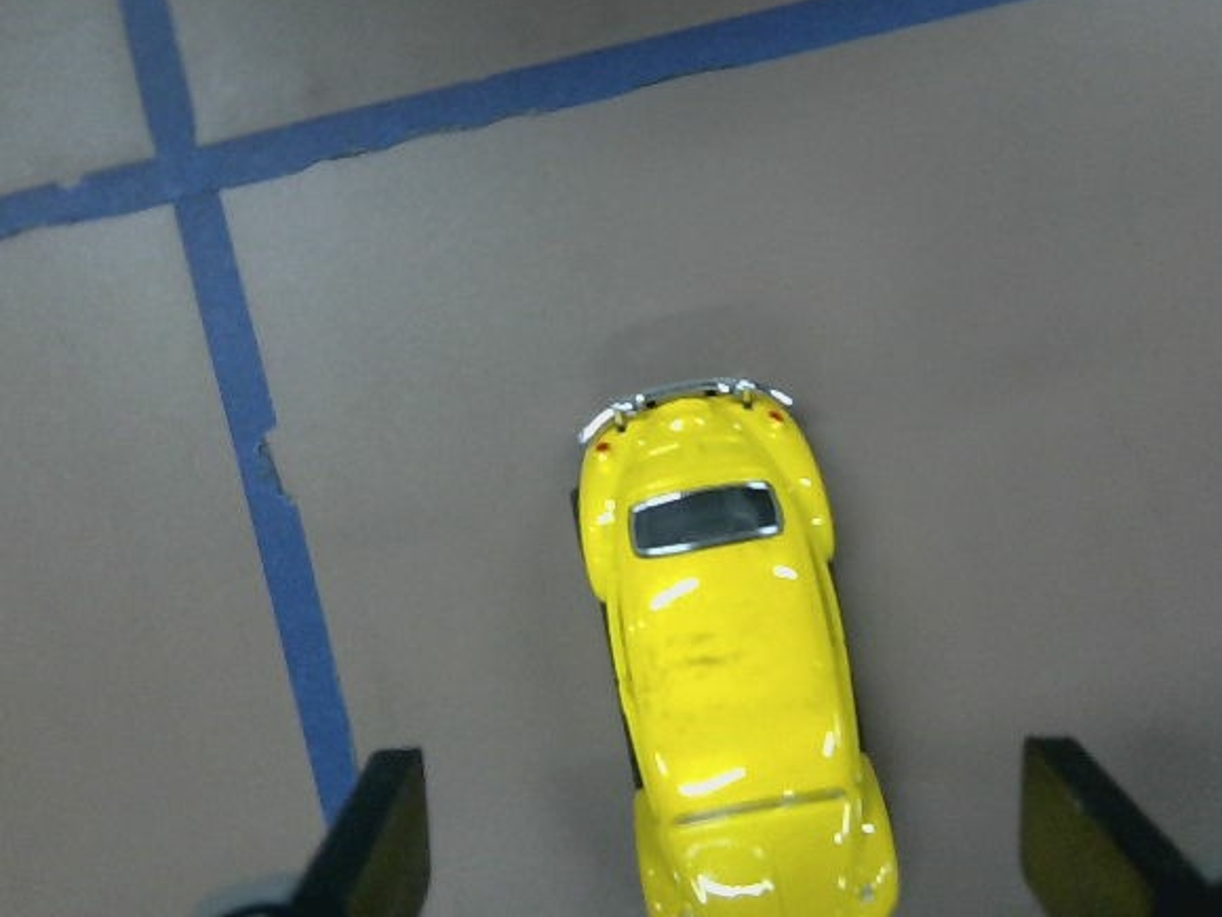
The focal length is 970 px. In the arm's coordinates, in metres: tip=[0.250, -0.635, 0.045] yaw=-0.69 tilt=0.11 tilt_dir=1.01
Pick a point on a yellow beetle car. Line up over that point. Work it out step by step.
Yellow beetle car: pixel (704, 515)
Where the gripper would land: (717, 757)
Offset right in the picture ≈ -0.001 m
Offset up in the picture ≈ 0.041 m
Picture right, in the arm's axes = (cos(yaw), sin(yaw)) = (cos(-0.69), sin(-0.69)) = (0.771, -0.637)
Picture up, in the arm's axes = (-sin(yaw), cos(yaw)) = (0.637, 0.771)
Move = offset right × picture right + offset up × picture up = -0.001 × (0.771, -0.637) + 0.041 × (0.637, 0.771) = (0.025, 0.032) m
New position = tip + move = (0.250, -0.635) + (0.025, 0.032) = (0.275, -0.603) m
Distance to move = √(0.025² + 0.032²) = 0.041 m
Lined up before the move (within 0.02 m)? 0.041 ≥ 0.02, so no
